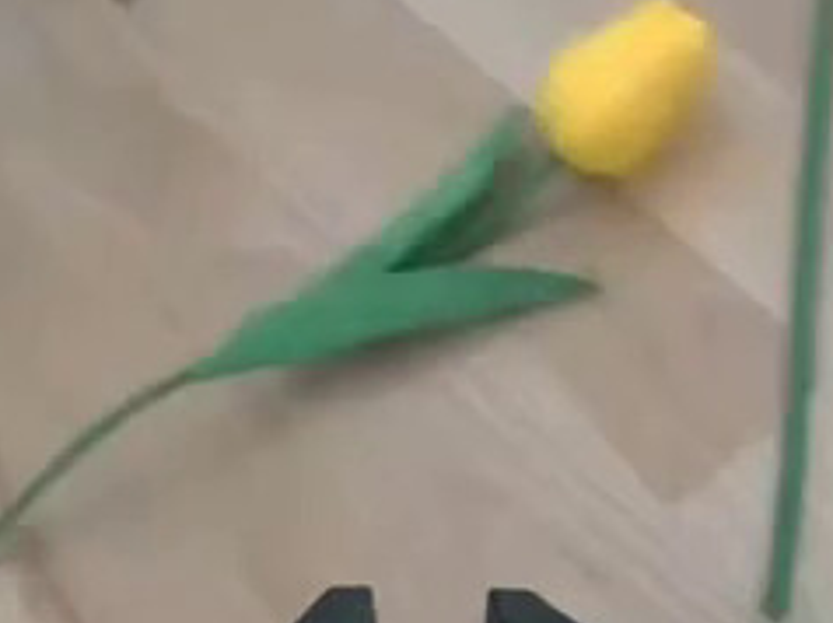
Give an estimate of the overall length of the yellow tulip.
about 4.4 cm
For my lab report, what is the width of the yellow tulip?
about 3.1 cm
